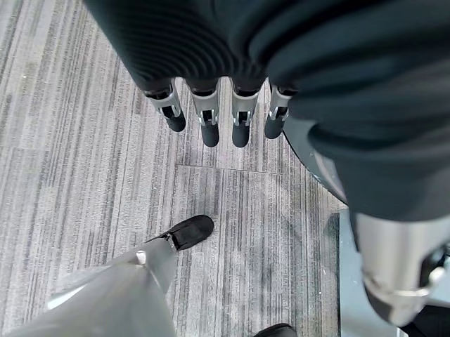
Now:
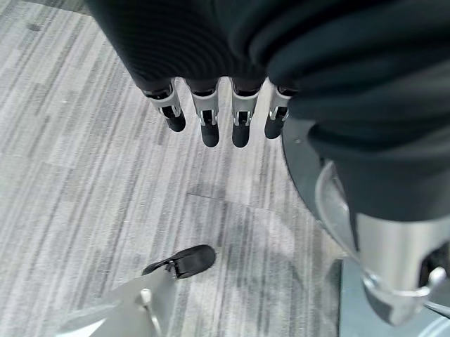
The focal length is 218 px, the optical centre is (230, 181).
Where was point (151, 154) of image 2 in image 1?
[130, 125]
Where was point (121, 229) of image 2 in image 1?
[112, 209]
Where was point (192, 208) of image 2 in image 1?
[183, 179]
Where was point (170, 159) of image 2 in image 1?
[152, 129]
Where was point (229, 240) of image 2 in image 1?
[225, 207]
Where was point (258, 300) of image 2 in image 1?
[259, 260]
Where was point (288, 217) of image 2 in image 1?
[283, 177]
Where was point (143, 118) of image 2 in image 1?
[115, 85]
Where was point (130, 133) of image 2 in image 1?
[103, 105]
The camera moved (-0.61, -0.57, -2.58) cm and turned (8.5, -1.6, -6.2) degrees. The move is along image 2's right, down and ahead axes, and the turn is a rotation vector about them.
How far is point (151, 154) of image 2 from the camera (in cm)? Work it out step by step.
Same point in image 1: (130, 125)
Lens distortion: small
Without the rotation = (130, 125) rotated by (-8.5, 1.6, 6.2) degrees = (145, 149)
Disparity in x = 145 - 151 = -6 px, too small to triangulate
Depth by eye ≈ 58.0 cm
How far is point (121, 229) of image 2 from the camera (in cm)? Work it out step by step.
Same point in image 1: (112, 209)
Lens distortion: small
Without the rotation = (112, 209) rotated by (-8.5, 1.6, 6.2) degrees = (113, 229)
Disparity in x = 113 - 121 = -8 px, too small to triangulate
Depth by eye ≈ 51.3 cm
